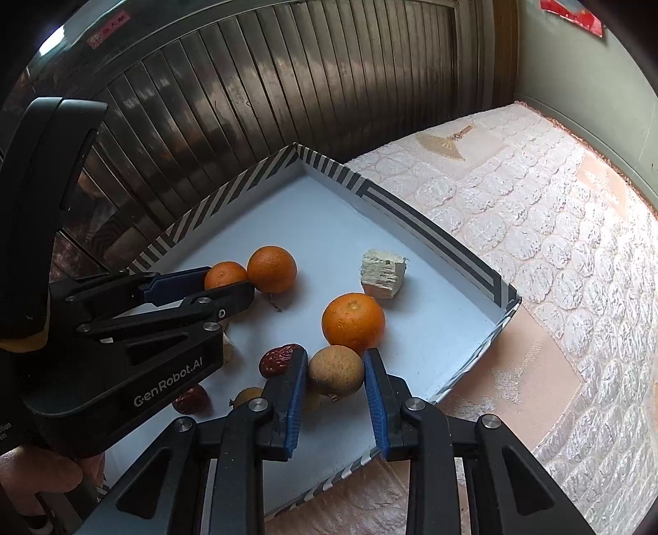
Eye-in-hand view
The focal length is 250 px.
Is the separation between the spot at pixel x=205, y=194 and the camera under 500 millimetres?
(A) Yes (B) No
(A) Yes
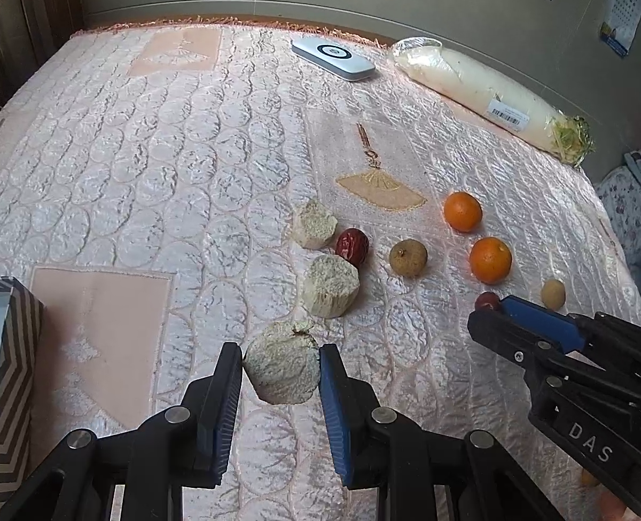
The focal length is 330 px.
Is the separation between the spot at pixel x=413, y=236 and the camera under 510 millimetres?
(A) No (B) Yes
(B) Yes
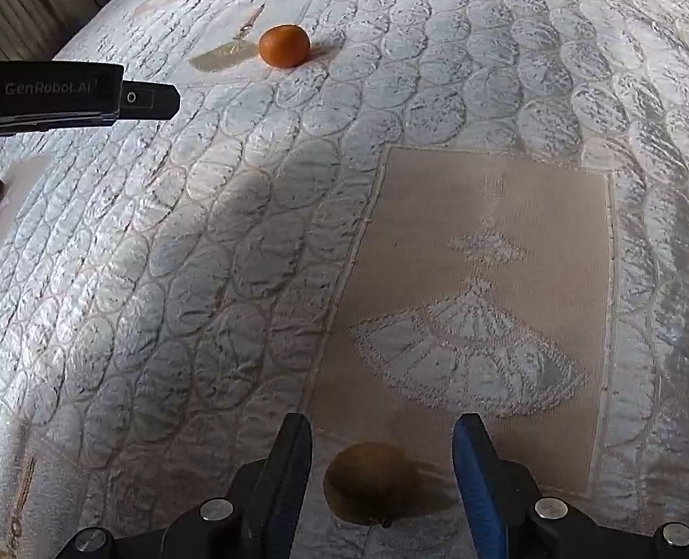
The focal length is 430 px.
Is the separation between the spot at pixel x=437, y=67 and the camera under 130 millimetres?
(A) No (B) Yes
(A) No
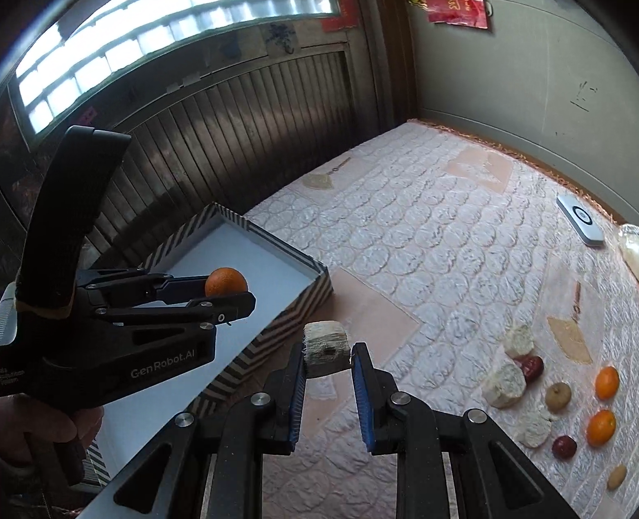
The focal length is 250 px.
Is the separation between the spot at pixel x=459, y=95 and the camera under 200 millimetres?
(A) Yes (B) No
(B) No
